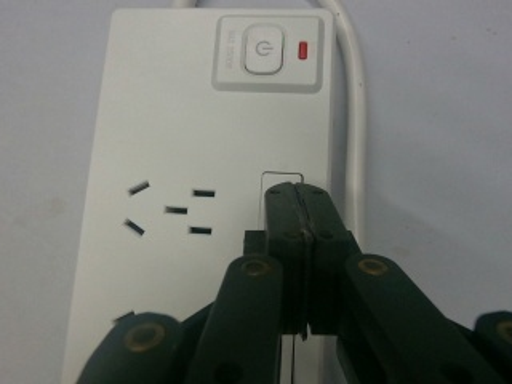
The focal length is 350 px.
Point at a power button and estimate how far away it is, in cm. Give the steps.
Position in the image: (263, 50)
Edges: (244, 49), (282, 49)
Apparent span = 282 - 244 = 38 px
Real span ~ 1.4 cm
Depth = focal length * real span / apparent span = 350 * 1.4 / 38 = 12.9 cm
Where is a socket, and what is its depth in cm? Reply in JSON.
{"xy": [170, 210], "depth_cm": 11.9}
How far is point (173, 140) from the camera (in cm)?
12.3
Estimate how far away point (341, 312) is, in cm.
7.5
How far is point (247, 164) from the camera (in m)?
0.119
